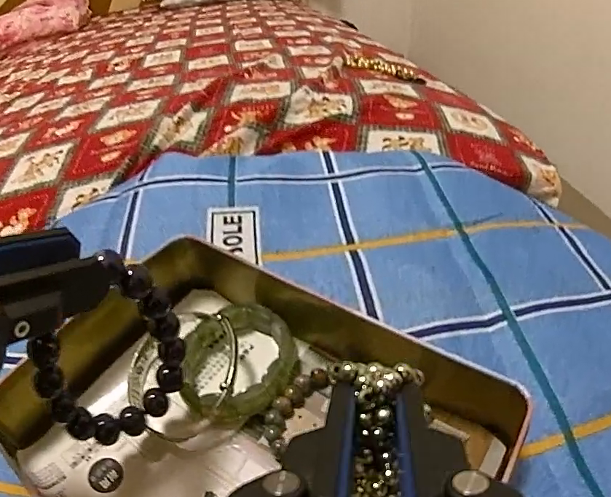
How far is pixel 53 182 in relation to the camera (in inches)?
16.34

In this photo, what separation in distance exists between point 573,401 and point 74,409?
23.1cm

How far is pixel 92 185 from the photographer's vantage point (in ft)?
1.344

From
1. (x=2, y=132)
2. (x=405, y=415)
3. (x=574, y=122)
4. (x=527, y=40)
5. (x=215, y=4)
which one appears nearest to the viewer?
(x=405, y=415)

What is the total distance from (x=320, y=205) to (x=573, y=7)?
1.375m

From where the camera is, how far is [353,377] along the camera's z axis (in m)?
0.120

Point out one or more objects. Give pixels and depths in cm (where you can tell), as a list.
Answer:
- dark purple bead bracelet (150, 348)
- open metal tin (500, 393): 16.4 cm
- green bangle (237, 370)

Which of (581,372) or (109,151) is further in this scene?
(109,151)

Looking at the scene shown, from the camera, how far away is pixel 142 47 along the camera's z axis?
991 mm

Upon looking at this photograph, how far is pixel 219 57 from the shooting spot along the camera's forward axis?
80.2cm

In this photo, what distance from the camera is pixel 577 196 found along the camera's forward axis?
1319 millimetres

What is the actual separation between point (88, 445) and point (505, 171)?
45.9 centimetres

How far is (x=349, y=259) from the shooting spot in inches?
11.18

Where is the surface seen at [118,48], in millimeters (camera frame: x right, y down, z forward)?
(-501, -522, 1013)

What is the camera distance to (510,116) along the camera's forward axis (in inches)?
62.49

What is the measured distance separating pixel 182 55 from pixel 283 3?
0.947 m

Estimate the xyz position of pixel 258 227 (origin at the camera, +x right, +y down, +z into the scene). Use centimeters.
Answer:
(-3.3, -1.5, 31.4)

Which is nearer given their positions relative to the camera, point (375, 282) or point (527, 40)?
point (375, 282)
